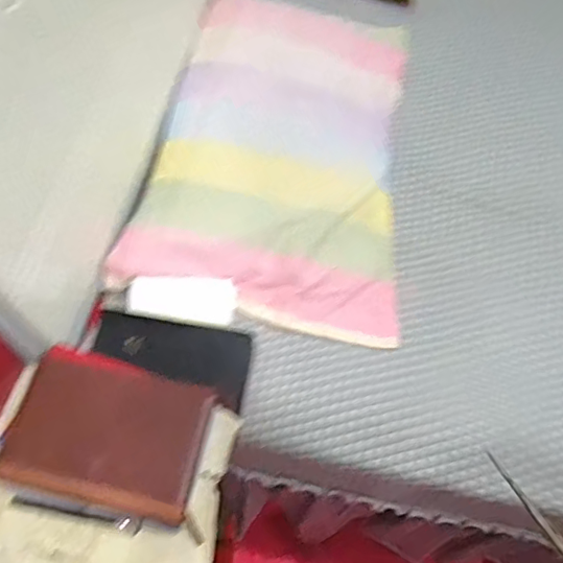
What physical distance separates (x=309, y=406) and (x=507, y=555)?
0.58 meters

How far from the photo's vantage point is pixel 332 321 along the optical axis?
878 millimetres

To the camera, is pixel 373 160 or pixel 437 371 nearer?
pixel 437 371

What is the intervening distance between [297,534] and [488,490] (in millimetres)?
445

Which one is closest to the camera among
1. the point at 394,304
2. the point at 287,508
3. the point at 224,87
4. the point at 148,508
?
the point at 148,508

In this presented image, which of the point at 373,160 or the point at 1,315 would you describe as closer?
the point at 1,315

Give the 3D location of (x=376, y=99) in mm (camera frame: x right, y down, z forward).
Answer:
(162, -310, 1014)

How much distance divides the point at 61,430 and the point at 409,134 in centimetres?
74.1

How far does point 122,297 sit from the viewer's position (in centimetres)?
85.0

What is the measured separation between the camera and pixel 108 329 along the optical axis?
81.2cm

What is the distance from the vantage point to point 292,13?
3.490 ft

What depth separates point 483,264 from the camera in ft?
3.15

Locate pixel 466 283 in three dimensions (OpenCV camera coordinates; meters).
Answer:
(0.293, 0.003, 0.941)

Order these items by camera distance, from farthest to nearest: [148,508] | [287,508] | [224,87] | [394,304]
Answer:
[287,508] > [224,87] > [394,304] > [148,508]

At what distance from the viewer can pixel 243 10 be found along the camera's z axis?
1.09 meters

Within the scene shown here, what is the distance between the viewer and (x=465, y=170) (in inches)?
40.76

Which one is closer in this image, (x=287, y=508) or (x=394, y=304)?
(x=394, y=304)

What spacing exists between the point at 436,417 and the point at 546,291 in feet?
0.94

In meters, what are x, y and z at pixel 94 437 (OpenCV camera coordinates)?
(-0.204, 0.170, 0.640)

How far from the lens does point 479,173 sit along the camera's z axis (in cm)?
103.4

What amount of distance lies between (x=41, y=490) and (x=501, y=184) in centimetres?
84.8

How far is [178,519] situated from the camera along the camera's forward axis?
0.62 m

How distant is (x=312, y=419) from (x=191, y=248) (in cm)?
30.0
